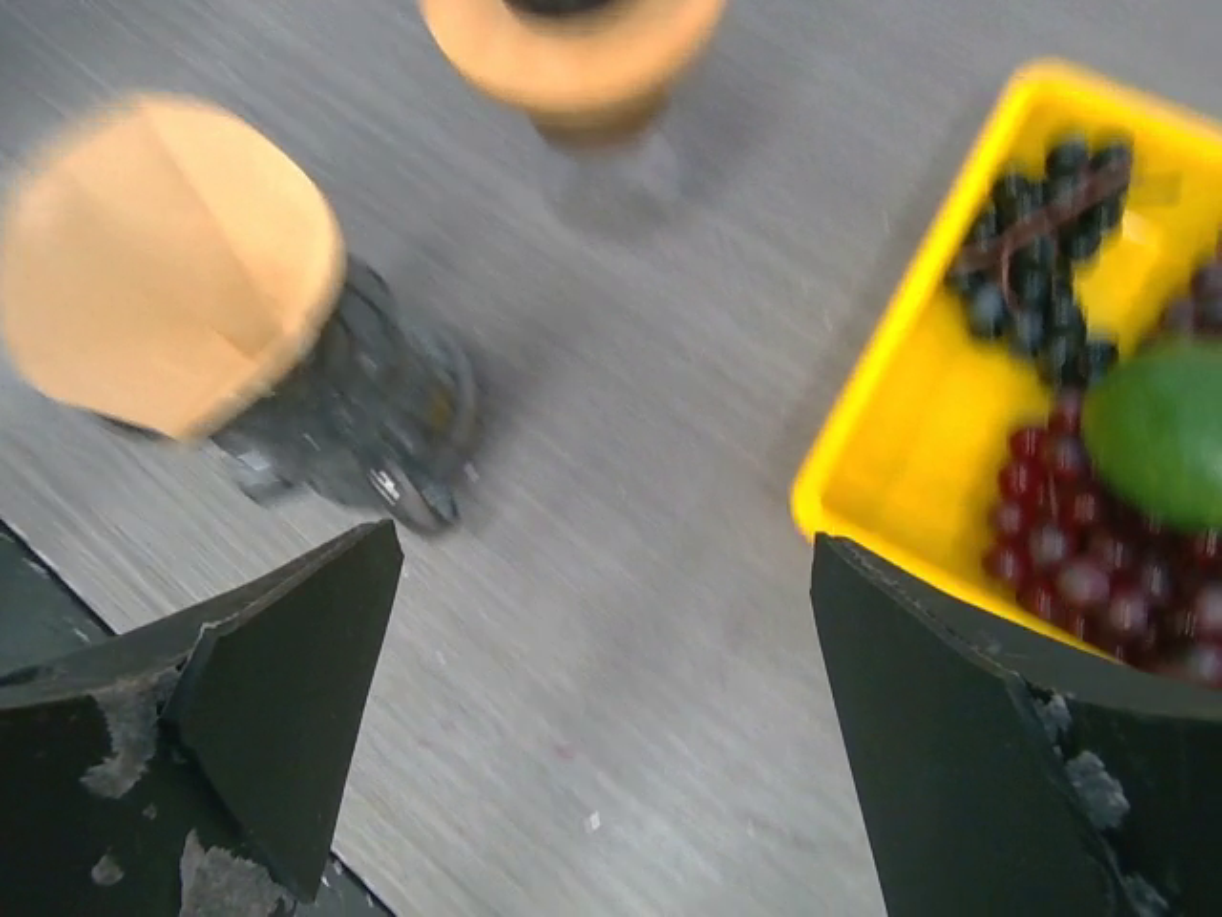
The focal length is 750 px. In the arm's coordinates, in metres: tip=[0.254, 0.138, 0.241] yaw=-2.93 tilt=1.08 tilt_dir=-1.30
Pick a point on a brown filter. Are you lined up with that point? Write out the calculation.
Brown filter: pixel (172, 249)
Going straight down, the gripper lands at: (657, 588)
Error right in the picture ≈ -0.144 m
Error up in the picture ≈ 0.100 m
Picture right, in the arm's axes = (cos(yaw), sin(yaw)) = (cos(-2.93), sin(-2.93)) = (-0.978, -0.210)
Picture up, in the arm's axes = (-sin(yaw), cos(yaw)) = (0.210, -0.978)
Move = error right × picture right + error up × picture up = -0.144 × (-0.978, -0.210) + 0.100 × (0.210, -0.978) = (0.162, -0.068) m
New position = tip + move = (0.254, 0.138) + (0.162, -0.068) = (0.416, 0.070) m
Distance to move = √(0.162² + (-0.068)²) = 0.176 m
Lined up (within 0.02 m)? 0.176 ≥ 0.02, so no
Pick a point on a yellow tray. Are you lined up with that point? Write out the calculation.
Yellow tray: pixel (898, 478)
Going straight down, the gripper lands at: (657, 588)
Error right in the picture ≈ 0.121 m
Error up in the picture ≈ 0.055 m
Picture right, in the arm's axes = (cos(yaw), sin(yaw)) = (cos(-2.93), sin(-2.93)) = (-0.978, -0.210)
Picture up, in the arm's axes = (-sin(yaw), cos(yaw)) = (0.210, -0.978)
Move = error right × picture right + error up × picture up = 0.121 × (-0.978, -0.210) + 0.055 × (0.210, -0.978) = (-0.107, -0.079) m
New position = tip + move = (0.254, 0.138) + (-0.107, -0.079) = (0.147, 0.059) m
Distance to move = √((-0.107)² + (-0.079)²) = 0.133 m
Lined up (within 0.02 m)? 0.133 ≥ 0.02, so no
